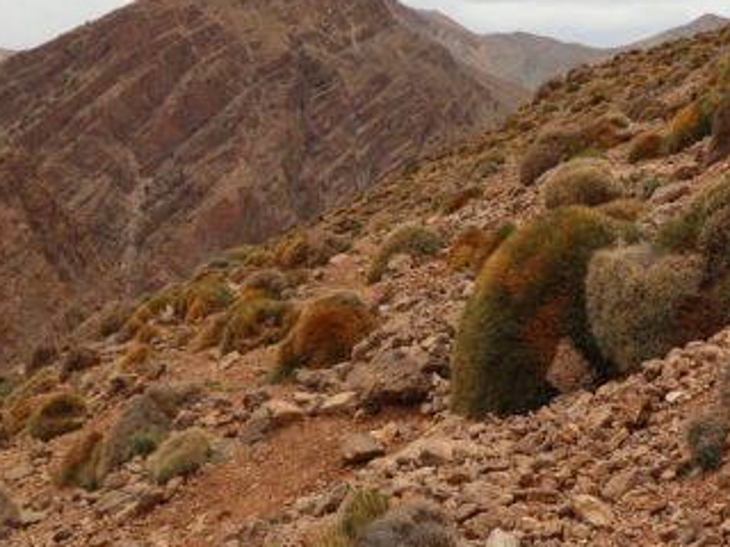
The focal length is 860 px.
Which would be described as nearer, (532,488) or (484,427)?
(532,488)

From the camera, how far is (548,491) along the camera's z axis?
698cm

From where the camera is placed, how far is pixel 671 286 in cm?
853

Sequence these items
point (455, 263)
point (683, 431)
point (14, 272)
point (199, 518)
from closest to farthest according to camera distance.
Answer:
point (683, 431)
point (199, 518)
point (455, 263)
point (14, 272)

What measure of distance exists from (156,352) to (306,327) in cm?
855

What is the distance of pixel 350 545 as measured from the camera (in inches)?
271

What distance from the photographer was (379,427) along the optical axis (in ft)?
35.8

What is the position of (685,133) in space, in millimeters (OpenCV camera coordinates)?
(7057, -3063, 17941)

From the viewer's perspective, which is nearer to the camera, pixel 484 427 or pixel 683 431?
pixel 683 431

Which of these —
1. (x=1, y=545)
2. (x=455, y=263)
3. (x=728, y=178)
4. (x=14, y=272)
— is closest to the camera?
(x=728, y=178)

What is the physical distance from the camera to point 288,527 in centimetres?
871

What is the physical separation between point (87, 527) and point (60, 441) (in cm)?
624

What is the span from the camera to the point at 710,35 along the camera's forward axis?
142ft

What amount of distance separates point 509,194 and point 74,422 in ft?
37.0

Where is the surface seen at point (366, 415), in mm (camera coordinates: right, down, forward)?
(69, 1818, 11420)

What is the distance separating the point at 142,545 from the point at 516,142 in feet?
86.5

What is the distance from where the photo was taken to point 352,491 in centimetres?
819

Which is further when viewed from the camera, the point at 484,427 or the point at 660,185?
the point at 660,185

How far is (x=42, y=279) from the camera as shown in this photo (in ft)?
258

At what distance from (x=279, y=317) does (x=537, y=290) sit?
31.3 ft

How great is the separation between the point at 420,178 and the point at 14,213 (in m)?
53.6

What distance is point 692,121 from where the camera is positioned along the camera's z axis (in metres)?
18.0

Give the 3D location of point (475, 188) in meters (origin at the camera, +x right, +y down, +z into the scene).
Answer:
(3.24, -2.47, 24.27)
